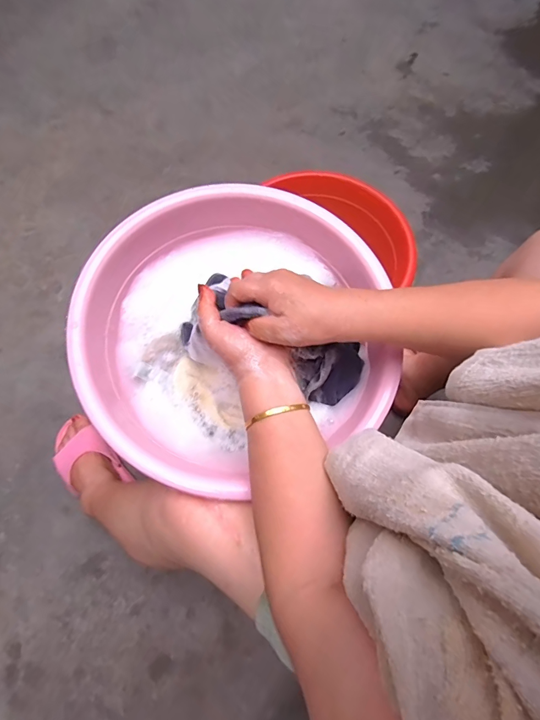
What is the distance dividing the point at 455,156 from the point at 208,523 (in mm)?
1186

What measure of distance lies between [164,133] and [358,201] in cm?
62.0

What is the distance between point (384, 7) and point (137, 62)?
87.7 centimetres

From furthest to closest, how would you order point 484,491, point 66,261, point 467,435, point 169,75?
1. point 169,75
2. point 66,261
3. point 467,435
4. point 484,491

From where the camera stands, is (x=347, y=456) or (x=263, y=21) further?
(x=263, y=21)

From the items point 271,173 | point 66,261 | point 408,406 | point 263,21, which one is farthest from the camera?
point 263,21

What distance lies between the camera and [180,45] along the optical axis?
1255mm

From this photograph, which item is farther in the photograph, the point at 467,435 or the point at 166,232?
the point at 166,232

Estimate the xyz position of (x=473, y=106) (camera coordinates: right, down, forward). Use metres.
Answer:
(0.616, -0.767, 1.223)

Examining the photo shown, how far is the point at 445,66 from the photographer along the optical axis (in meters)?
1.304

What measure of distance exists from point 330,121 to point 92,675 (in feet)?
4.593

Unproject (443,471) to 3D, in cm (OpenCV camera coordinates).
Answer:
(10.2, 6.6, 23.8)

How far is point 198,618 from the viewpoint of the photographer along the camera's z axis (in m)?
0.730

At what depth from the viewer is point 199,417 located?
1.614 feet

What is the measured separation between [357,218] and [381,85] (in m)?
0.635

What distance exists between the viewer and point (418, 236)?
1028mm

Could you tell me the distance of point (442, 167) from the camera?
1.114 m

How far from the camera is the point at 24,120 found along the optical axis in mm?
1154

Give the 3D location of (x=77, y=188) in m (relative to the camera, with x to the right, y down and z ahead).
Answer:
(-0.498, -0.444, 1.046)

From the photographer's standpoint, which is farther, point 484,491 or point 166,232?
point 166,232

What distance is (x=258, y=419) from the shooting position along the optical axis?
0.368 m

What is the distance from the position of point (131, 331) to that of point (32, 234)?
68.8cm

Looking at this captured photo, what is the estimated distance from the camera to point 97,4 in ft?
4.374
